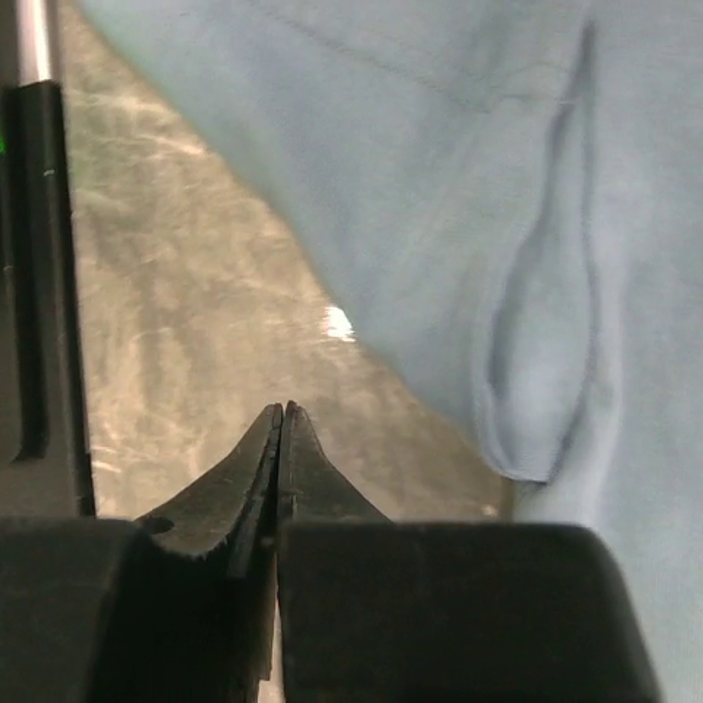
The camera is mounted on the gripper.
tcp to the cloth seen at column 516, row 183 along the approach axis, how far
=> 1.5 inches.
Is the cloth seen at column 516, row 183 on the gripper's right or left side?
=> Right.
